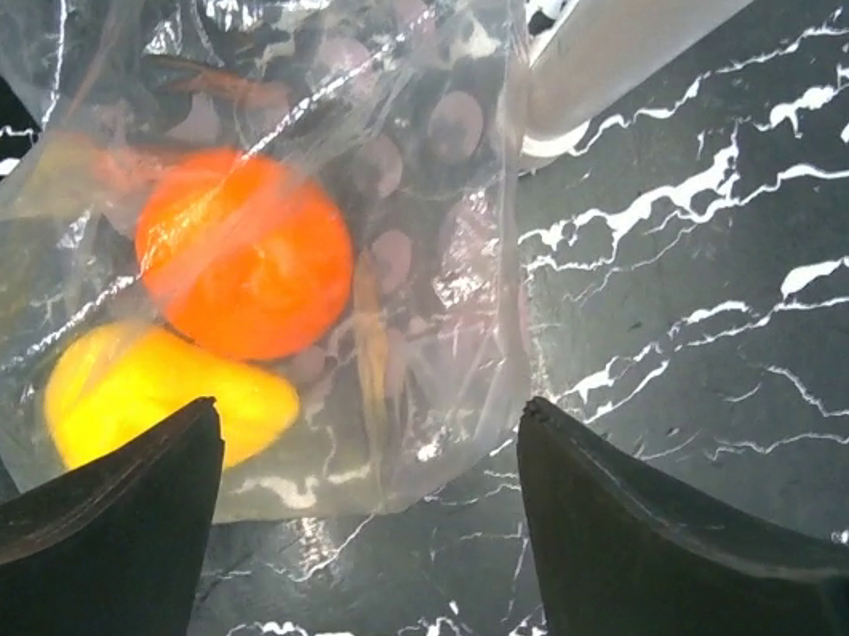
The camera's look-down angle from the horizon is 86°.
